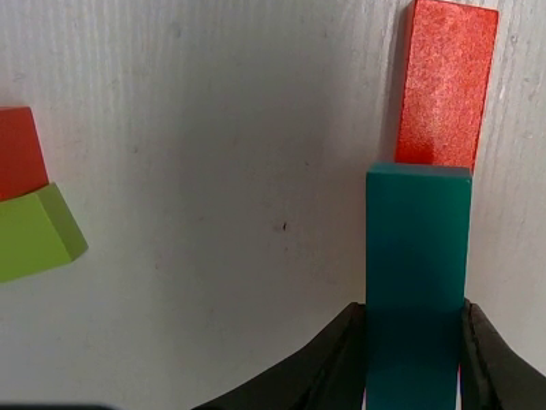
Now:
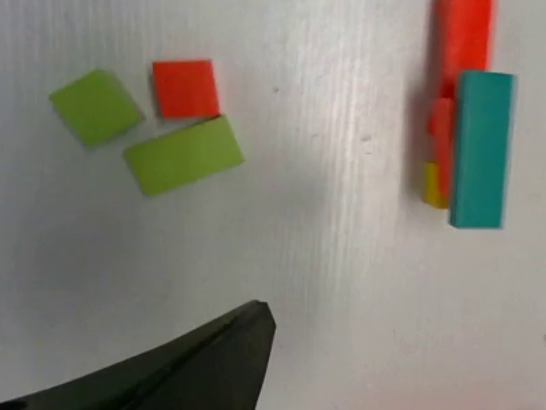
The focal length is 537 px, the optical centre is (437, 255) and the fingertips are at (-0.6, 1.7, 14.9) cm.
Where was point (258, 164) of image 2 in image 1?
[109, 258]
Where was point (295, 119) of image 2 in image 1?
[165, 195]
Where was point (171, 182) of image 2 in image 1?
out of view
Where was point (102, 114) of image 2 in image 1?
out of view
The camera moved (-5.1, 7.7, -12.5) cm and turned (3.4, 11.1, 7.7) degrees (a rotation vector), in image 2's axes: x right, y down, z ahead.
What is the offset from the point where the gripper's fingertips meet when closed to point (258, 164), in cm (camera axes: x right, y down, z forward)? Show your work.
Same point in image 1: (109, 258)
Lens distortion: small
With the camera's turn undone = (109, 258) rotated by (-3.4, -11.1, -7.7) degrees = (-51, 352)
Parallax in x = -51 − 258 = -309 px
Pixels from centre = -51 − 437 = -488 px
Depth = (focal length × move right − pixels from centre × move ahead) / parallax = (537 × (-5.1) − (-488) × (-12.5)) / (-309) = (-2738.7 − 6100) / (-309) = -8838.7 / (-309) = 28.6 cm
Right of the camera = (x − centre x) × depth / focal length = (258 − 437) × 28.6 / 537 = -9.5 cm
Down from the camera = (y − centre y) × depth / focal length = (164 − 255) × 28.6 / 537 = -4.8 cm
Offset = (right, down, depth) − fingertips = (-9.5, -4.8, 28.6) − (-0.6, 1.7, 14.9) = (-8.9, -6.5, 13.7) cm
Between the fingers? no
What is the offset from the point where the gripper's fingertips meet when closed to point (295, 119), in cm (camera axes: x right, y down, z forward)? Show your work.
Same point in image 1: (165, 195)
Lens distortion: small
With the camera's turn undone = (165, 195) rotated by (-3.4, -11.1, -7.7) degrees = (15, 271)
Parallax in x = 15 − 295 = -280 px
Pixels from centre = 15 − 437 = -422 px
Depth = (focal length × move right − pixels from centre × move ahead) / parallax = (537 × (-5.1) − (-422) × (-12.5)) / (-280) = (-2738.7 − 5275) / (-280) = -8013.7 / (-280) = 28.6 cm
Right of the camera = (x − centre x) × depth / focal length = (295 − 437) × 28.6 / 537 = -7.6 cm
Down from the camera = (y − centre y) × depth / focal length = (119 − 255) × 28.6 / 537 = -7.2 cm
Offset = (right, down, depth) − fingertips = (-7.6, -7.2, 28.6) − (-0.6, 1.7, 14.9) = (-7.0, -8.9, 13.7) cm
Between the fingers? no
